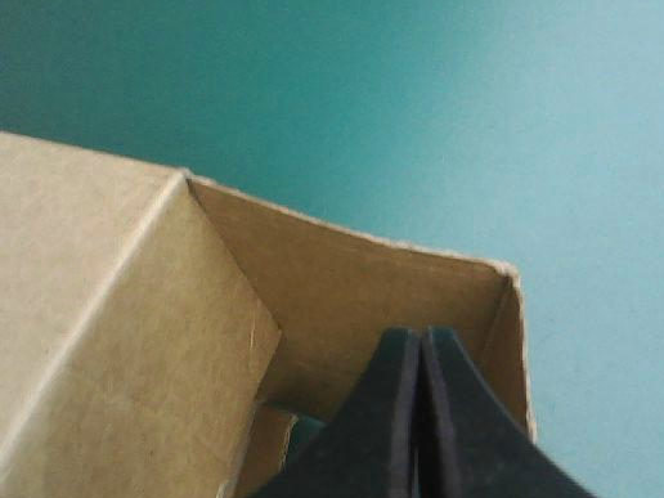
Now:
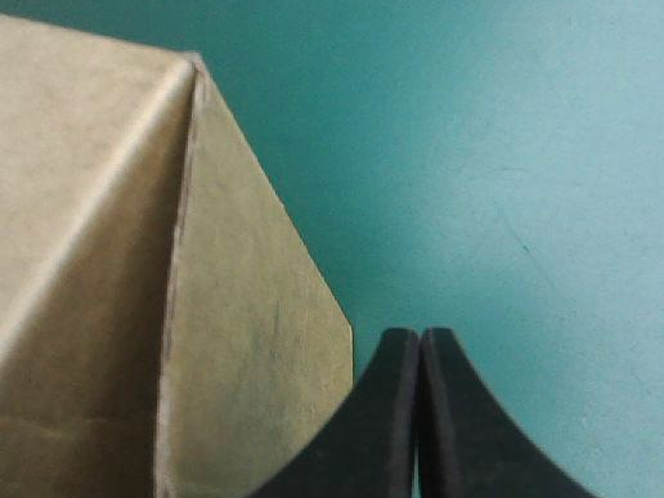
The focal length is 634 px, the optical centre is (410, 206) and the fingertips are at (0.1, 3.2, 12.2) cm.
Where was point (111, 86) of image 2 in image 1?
[135, 186]
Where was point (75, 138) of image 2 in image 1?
[114, 213]
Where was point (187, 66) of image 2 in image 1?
[182, 176]
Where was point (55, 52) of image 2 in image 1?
[99, 166]
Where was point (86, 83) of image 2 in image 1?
[120, 184]
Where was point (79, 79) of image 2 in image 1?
[115, 182]
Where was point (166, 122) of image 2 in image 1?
[169, 207]
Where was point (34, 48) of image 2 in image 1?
[85, 164]
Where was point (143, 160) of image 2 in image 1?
[155, 231]
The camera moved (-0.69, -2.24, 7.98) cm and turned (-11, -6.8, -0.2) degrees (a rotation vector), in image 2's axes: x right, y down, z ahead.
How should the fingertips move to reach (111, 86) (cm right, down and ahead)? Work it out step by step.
Same point in image 1: (135, 186)
Lens distortion: small
Without the rotation = (135, 186) rotated by (11, 6.8, 0.2) degrees = (215, 65)
Parallax in x = 215 - 111 = 104 px
Pixels from centre = 215 - 410 = -195 px
Depth = (focal length * move right - pixels from centre * move ahead) / parallax = (634 * (-0.69) - (-195) * 7.98) / 104 = (-437.46 - (-1556.1)) / 104 = 1118.64 / 104 = 10.8 cm
Right of the camera = (x - centre x) * depth / focal length = (111 - 410) * 10.8 / 634 = -5.1 cm
Down from the camera = (y - centre y) * depth / focal length = (86 - 206) * 10.8 / 634 = -2.0 cm
From the fingertips = (right, down, depth) - fingertips = (-5.1, -2.0, 10.8) - (0.1, 3.2, 12.2) = (-5.2, -5.2, -1.4) cm
Between the fingers? no
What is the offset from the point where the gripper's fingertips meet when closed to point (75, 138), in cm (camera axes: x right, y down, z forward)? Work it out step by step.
Same point in image 1: (114, 213)
Lens distortion: small
Without the rotation = (114, 213) rotated by (11, 6.8, 0.2) degrees = (198, 92)
Parallax in x = 198 - 75 = 123 px
Pixels from centre = 198 - 410 = -212 px
Depth = (focal length * move right - pixels from centre * move ahead) / parallax = (634 * (-0.69) - (-212) * 7.98) / 123 = (-437.46 - (-1691.76)) / 123 = 1254.3 / 123 = 10.2 cm
Right of the camera = (x - centre x) * depth / focal length = (75 - 410) * 10.2 / 634 = -5.4 cm
Down from the camera = (y - centre y) * depth / focal length = (138 - 206) * 10.2 / 634 = -1.1 cm
From the fingertips = (right, down, depth) - fingertips = (-5.4, -1.1, 10.2) - (0.1, 3.2, 12.2) = (-5.5, -4.3, -2.0) cm
Between the fingers? no
